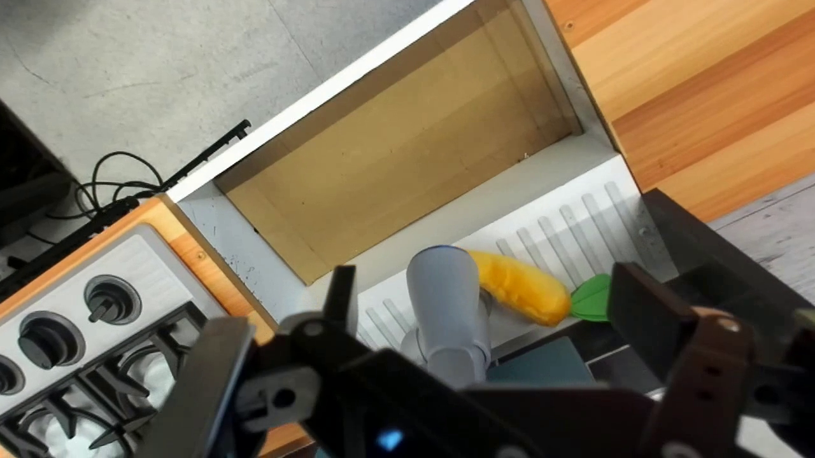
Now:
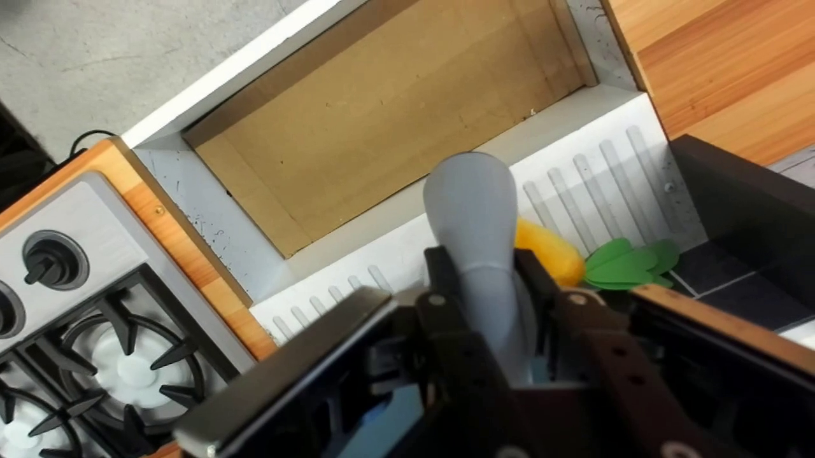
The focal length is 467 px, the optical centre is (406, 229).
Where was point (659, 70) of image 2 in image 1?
[631, 136]
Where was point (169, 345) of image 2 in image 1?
hidden
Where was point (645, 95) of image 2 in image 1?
[620, 156]
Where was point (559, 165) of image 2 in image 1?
[547, 214]
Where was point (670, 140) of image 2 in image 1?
[642, 193]
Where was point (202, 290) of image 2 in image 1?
hidden
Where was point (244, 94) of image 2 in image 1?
[269, 146]
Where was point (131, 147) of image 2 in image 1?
[175, 202]
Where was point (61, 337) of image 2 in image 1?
[118, 365]
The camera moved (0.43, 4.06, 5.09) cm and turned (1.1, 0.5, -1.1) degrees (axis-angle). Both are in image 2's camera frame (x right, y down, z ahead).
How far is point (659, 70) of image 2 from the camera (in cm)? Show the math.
Same point in image 1: (631, 136)
Lens distortion: small
Corrected for the turn = (631, 136) rotated by (-1.1, -0.5, 1.1) degrees = (627, 150)
Disparity in y = 150 − 70 = 80 px
Pixels from centre = 150 − 229 = -79 px
Depth = (focal length × move down − pixels from centre × move ahead) ÷ disparity = (467 × 4.06 − (-79) × 5.09) ÷ 80 = (1896.02 − (-402.11)) ÷ 80 = 2298.13 ÷ 80 = 28.7 cm
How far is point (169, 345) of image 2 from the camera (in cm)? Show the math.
Same point in image 1: hidden, so can't triangulate
Depth ≈ 36.1 cm
